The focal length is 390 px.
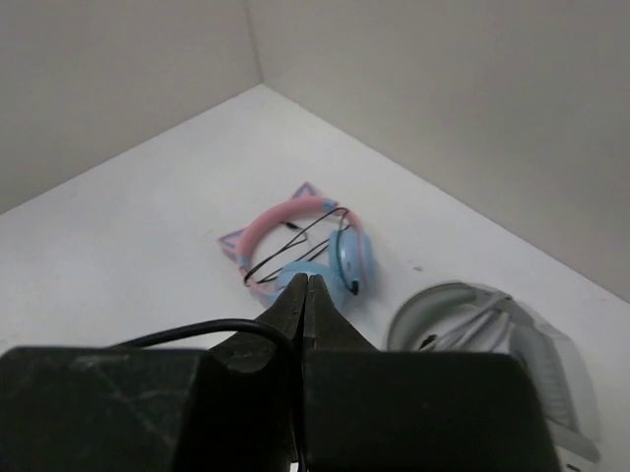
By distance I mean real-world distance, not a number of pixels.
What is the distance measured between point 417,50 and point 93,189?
59.1 cm

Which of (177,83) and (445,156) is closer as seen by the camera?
(445,156)

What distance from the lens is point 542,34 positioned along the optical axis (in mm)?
377

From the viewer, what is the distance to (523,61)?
406mm

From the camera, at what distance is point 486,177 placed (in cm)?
53.6

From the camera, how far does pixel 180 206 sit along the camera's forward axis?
2.116 feet

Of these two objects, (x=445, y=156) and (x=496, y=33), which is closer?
(x=496, y=33)

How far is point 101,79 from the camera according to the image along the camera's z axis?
0.659 meters

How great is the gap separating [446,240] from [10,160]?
28.09 inches

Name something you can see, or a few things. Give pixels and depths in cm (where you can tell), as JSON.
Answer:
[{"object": "thin black cable", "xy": [217, 325]}, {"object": "grey headphones", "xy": [492, 334], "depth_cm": 46.0}]

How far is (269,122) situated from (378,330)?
1.600 feet

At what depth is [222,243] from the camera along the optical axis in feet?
1.840

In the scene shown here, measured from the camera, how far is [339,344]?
80mm

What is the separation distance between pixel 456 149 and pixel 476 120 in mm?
62

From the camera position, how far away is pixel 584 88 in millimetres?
376

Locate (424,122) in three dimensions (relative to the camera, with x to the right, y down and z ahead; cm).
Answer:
(14.8, -16.3, 56.6)

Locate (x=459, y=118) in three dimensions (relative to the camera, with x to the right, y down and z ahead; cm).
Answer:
(18.1, -15.3, 51.4)

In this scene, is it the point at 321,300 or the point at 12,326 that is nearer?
the point at 321,300
